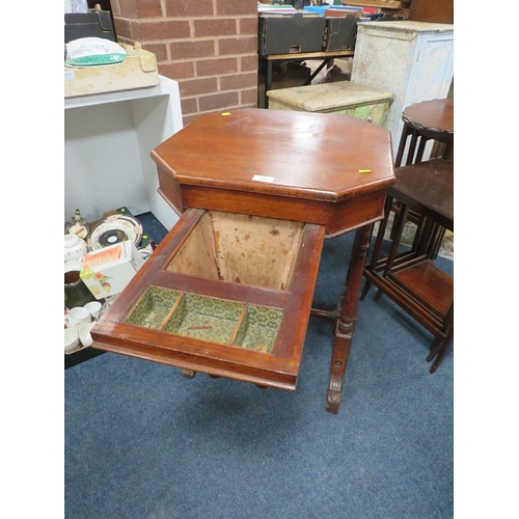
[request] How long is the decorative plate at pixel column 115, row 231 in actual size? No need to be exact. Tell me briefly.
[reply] I make the decorative plate at pixel column 115, row 231 about 0.2 m.
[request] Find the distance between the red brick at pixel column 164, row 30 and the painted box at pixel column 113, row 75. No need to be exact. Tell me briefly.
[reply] Just about 0.4 m.
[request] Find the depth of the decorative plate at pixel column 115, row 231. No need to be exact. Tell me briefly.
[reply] 1.9 m or so.
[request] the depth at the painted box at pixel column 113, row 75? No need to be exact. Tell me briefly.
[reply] I'd say 1.5 m.
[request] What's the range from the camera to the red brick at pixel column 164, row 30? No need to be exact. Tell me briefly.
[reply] Approximately 1.8 m.
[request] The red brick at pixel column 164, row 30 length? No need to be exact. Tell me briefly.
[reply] Approximately 0.2 m.
